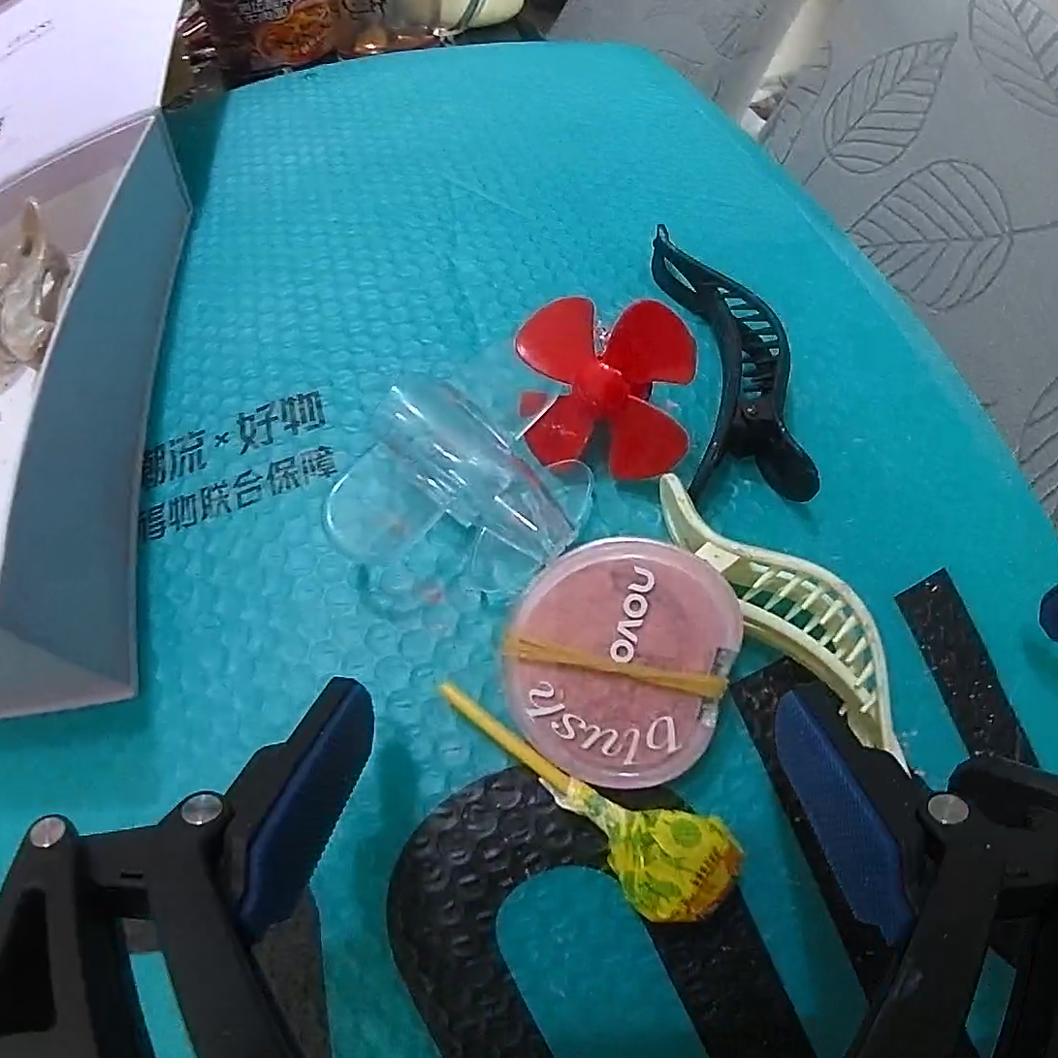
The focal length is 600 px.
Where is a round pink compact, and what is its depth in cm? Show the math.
Pixel: (632, 604)
Opposite edges: (581, 778), (654, 541)
Span in the image = √((654 − 581)² + (778 − 541)²) = 248 px
True span ≈ 5.5 cm
Distance = focal length × true span ÷ span in the image = 600 × 5.5 ÷ 248 = 13.3 cm
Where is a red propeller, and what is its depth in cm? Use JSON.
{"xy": [649, 346], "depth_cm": 14.5}
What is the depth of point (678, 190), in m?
0.227
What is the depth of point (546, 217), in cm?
21.3
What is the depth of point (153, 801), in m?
0.113
